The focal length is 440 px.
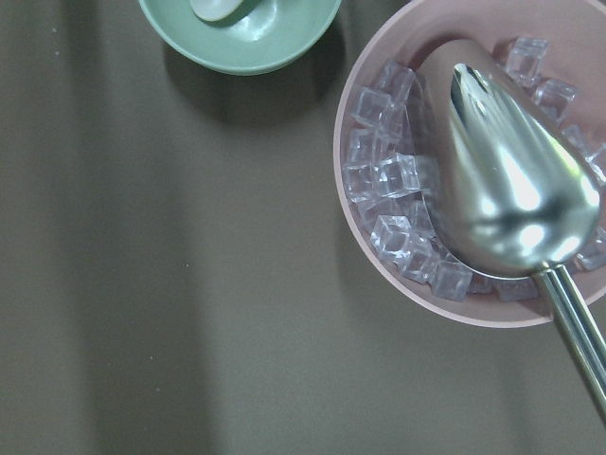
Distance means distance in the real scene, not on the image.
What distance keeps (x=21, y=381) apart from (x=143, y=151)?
7.69 inches

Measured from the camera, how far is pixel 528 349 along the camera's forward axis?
347 mm

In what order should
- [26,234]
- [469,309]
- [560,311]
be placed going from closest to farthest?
[560,311] → [469,309] → [26,234]

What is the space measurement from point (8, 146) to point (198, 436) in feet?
0.852

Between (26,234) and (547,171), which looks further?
(26,234)

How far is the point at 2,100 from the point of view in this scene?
12.68 inches

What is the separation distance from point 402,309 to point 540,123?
0.164 m

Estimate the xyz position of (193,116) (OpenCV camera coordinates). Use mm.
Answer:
(-83, -83, 329)

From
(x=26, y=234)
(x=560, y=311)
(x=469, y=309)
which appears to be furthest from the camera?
(x=26, y=234)

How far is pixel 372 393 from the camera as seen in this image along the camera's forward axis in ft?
1.117

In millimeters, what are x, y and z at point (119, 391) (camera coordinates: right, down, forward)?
(-139, 125, 331)

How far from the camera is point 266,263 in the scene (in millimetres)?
335

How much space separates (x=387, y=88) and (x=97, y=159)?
0.710ft

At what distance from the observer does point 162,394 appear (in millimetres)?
332

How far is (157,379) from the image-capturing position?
1.089ft

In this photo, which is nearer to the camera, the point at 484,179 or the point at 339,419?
the point at 484,179

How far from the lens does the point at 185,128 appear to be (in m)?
0.329

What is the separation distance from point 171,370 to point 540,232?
0.883 ft

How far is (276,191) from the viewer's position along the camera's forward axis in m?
0.334

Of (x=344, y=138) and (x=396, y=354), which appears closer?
(x=344, y=138)

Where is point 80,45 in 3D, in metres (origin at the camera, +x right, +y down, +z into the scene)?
(-0.166, -0.134, 0.324)

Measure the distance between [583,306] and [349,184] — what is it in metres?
0.145

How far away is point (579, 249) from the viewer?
238 mm
